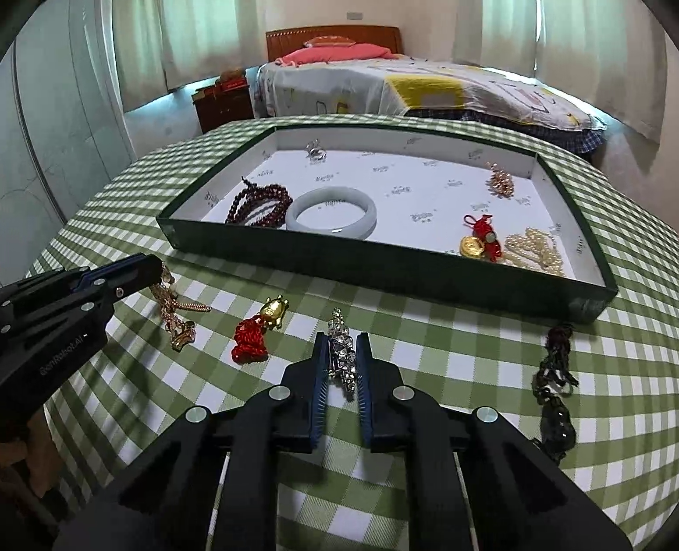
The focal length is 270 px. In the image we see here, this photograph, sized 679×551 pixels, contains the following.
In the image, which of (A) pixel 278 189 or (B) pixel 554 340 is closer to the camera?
(B) pixel 554 340

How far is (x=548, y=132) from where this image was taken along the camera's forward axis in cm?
68.5

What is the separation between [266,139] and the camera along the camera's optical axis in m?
0.300

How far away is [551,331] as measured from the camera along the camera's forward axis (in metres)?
0.117

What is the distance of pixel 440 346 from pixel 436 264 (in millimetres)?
43

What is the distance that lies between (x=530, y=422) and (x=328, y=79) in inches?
36.84

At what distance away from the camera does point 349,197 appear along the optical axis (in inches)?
8.70

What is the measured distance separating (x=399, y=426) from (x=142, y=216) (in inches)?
13.53

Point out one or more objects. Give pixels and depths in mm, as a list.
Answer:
- crystal brooch [343, 356]: 118 mm
- green tray [386, 273]: 145 mm

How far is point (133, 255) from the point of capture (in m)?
0.138

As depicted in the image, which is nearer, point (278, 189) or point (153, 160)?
point (278, 189)

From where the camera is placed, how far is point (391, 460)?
0.095 m

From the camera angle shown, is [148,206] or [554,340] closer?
[554,340]

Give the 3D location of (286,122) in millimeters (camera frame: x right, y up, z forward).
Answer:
(-99, 281, 435)

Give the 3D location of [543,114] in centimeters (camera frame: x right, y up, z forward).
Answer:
(75.1, 59.8, 64.6)

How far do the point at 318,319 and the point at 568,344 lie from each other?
0.146 metres

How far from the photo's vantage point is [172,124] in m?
1.845

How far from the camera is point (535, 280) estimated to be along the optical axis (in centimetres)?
11.2
